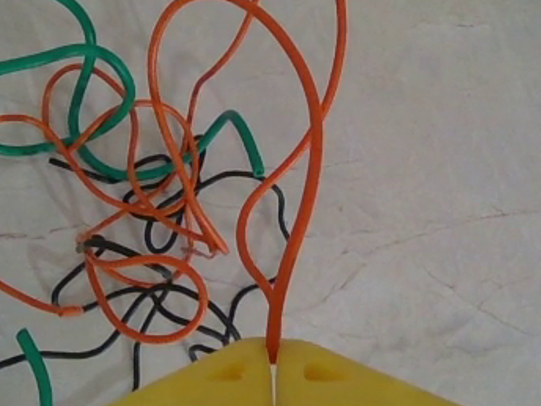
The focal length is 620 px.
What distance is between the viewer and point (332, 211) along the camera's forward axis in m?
0.224

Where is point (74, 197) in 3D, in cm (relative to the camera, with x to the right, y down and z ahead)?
(-6.0, -0.2, 19.0)

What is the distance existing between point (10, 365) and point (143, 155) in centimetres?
7.3

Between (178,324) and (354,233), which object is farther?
(354,233)

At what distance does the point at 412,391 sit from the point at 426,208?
0.558 feet

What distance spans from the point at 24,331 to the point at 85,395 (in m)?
0.027

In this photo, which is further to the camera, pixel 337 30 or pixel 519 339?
pixel 519 339

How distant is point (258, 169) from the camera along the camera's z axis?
0.210 meters

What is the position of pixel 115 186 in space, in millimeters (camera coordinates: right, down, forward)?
(-49, -5, 194)

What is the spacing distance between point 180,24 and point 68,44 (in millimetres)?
39

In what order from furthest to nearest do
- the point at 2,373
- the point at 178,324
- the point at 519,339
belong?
the point at 519,339, the point at 178,324, the point at 2,373

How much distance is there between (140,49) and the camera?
19.9 centimetres

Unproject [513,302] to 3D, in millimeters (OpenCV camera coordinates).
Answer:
(98, 40, 254)

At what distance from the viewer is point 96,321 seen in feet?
0.626

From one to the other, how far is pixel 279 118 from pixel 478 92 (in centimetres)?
9.2

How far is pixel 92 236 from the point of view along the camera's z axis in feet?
0.623

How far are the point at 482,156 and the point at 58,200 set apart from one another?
0.165 metres

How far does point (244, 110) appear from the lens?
21.2cm

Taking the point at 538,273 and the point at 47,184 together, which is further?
the point at 538,273

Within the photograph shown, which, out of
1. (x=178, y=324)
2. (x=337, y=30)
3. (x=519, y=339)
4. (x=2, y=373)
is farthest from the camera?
(x=519, y=339)

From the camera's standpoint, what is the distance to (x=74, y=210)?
0.621 ft

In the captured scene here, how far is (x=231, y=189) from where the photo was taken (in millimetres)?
209

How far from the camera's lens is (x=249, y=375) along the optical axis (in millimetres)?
81
